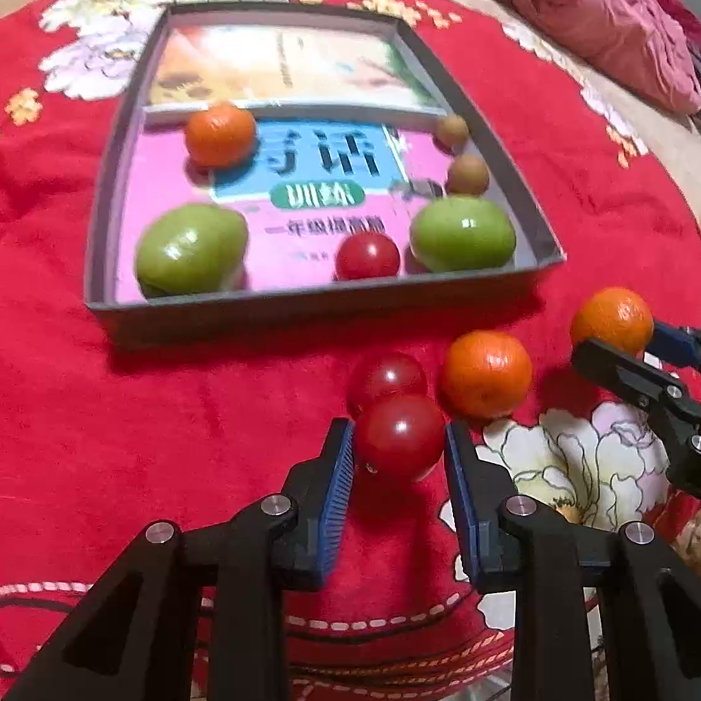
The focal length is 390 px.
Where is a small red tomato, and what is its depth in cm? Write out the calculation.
Position in the image: (402, 432)
Edges: (353, 438), (445, 438)
Size in pixels = 445 - 353 = 92 px
True size ≈ 2.7 cm
Distance = focal length × true size / size in pixels = 390 × 2.7 / 92 = 11.4 cm
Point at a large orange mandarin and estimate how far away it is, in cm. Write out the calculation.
Position in the image: (486, 370)
Edges: (476, 417), (497, 332)
Size in pixels = √((497 - 476)² + (417 - 332)²) = 88 px
True size ≈ 4.0 cm
Distance = focal length × true size / size in pixels = 390 × 4.0 / 88 = 17.7 cm
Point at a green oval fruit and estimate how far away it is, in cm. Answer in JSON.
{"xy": [458, 232], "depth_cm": 17.4}
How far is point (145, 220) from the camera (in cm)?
15.3
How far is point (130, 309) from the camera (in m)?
0.109
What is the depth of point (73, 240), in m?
0.137
